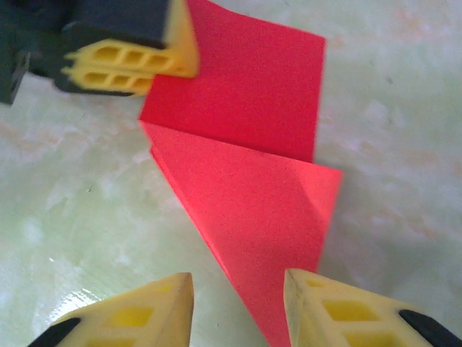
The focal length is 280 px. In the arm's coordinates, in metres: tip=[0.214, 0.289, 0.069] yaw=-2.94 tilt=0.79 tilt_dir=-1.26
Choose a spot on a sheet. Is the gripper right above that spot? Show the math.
Sheet: pixel (245, 101)
Where the gripper would land: (247, 281)
Error right in the image ≈ 0.003 m
Error up in the image ≈ 0.098 m
Image right, in the arm's axes = (cos(yaw), sin(yaw)) = (cos(-2.94), sin(-2.94)) = (-0.980, -0.200)
Image up, in the arm's axes = (-sin(yaw), cos(yaw)) = (0.200, -0.980)
Move = error right · image right + error up · image up = 0.003 · (-0.980, -0.200) + 0.098 · (0.200, -0.980) = (0.017, -0.097) m
New position = tip + move = (0.214, 0.289) + (0.017, -0.097) = (0.231, 0.192) m
Length of the move = √(0.017² + (-0.097)²) = 0.098 m
Lined up (within 0.02 m)? 0.098 ≥ 0.02, so no
